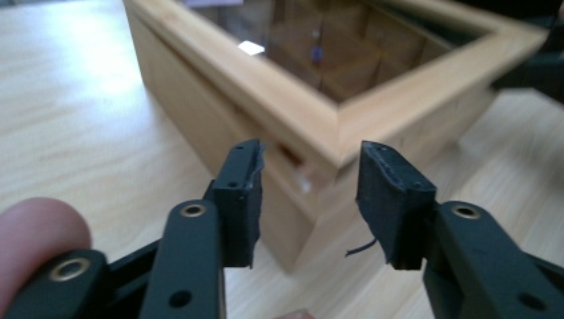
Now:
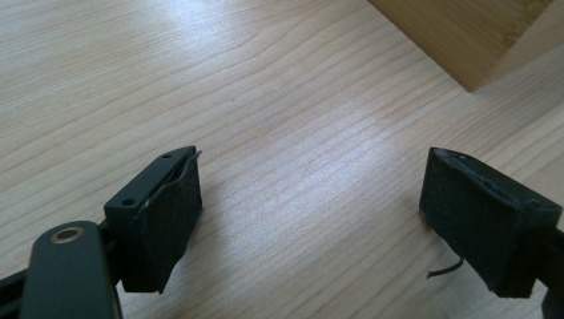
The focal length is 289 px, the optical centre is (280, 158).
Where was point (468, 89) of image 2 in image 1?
[287, 272]
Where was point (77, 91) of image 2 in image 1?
out of view
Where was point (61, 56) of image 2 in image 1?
out of view
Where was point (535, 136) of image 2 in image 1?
[326, 307]
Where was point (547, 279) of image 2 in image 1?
on the gripper
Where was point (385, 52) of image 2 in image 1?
hidden
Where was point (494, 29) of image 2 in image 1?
[286, 248]
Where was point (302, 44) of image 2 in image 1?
hidden
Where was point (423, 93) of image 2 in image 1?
[257, 278]
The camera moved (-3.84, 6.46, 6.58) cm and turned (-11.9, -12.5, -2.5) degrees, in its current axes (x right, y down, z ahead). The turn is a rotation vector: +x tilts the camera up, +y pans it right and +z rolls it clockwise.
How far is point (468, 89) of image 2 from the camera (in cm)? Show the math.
Same point in image 1: (287, 272)
Lens distortion: small
Without the rotation = (287, 272) rotated by (11.9, 12.5, 2.5) degrees = (346, 210)
Parallax in x = 346 - 468 = -122 px
Pixels from centre = 346 - 280 = 66 px
Depth = (focal length × move right - pixels from centre × move ahead) / parallax = (289 × (-3.84) - 66 × 6.58) / (-122) = (-1109.76 - 434.28) / (-122) = -1544.04 / (-122) = 12.7 cm
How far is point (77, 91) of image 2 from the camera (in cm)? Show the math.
Same point in image 1: out of view, so can't triangulate
Estimated depth ≈ 12.6 cm
